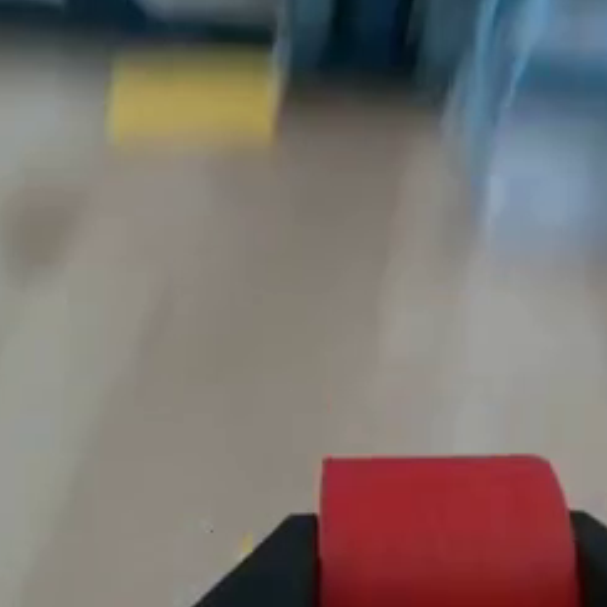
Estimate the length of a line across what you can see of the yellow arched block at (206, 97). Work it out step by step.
Real size ≈ 9.3 cm
Opposite edges: (110, 97), (278, 97)
Size in pixels = 278 − 110 = 168 px
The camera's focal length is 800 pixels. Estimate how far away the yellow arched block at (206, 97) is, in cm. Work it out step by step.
Distance = focal length × real size / size in pixels = 800 × 9.3 / 168 = 44.3 cm
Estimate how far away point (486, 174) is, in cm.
38.9
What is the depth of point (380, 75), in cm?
46.2
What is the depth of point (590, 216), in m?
0.388
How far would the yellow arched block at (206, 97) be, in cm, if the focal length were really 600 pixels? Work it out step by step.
Distance = focal length × real size / size in pixels = 600 × 9.3 / 168 = 33.2 cm
